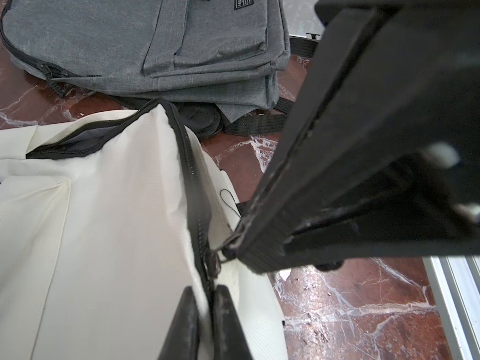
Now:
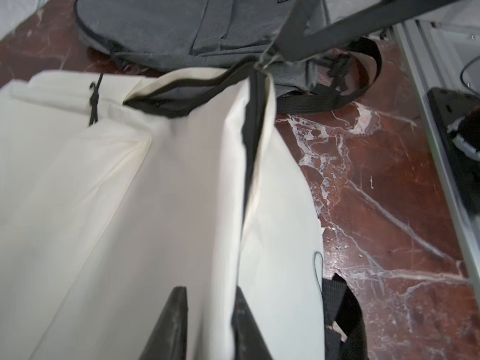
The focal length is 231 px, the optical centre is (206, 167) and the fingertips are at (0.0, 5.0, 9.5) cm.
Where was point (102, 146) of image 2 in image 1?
[18, 203]
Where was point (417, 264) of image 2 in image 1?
[385, 295]
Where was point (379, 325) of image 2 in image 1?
out of view
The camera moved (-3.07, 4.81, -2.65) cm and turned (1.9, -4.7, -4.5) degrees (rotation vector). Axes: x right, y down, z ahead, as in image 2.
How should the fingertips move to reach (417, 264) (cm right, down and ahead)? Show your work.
Same point in image 1: (385, 295)
Lens distortion: small
With the camera's turn undone = (385, 295) rotated by (-1.9, 4.7, 4.5) degrees = (410, 331)
Shift in y = 331 - 264 = 67 px
Pixels from centre = 331 - 167 = 164 px
Depth = (focal length * move down - pixels from centre * move ahead) / shift = (231 * 4.81 - 164 * (-2.65)) / 67 = (1111.11 - (-434.6)) / 67 = 1545.71 / 67 = 23.1 cm
Right of the camera ~ 21.2 cm
Down from the camera ~ 9.1 cm
Offset = (right, down, depth) - fingertips = (21.2, 9.1, 23.1) - (0.0, 5.0, 9.5) = (21.2, 4.1, 13.6) cm
Between the fingers? no
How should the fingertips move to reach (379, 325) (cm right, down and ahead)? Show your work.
Same point in image 1: out of view, so can't triangulate
Estimated depth ~ 20.9 cm
Right of the camera ~ 15.7 cm
Down from the camera ~ 13.4 cm
Offset = (right, down, depth) - fingertips = (15.7, 13.4, 20.9) - (0.0, 5.0, 9.5) = (15.7, 8.4, 11.4) cm
Between the fingers? no
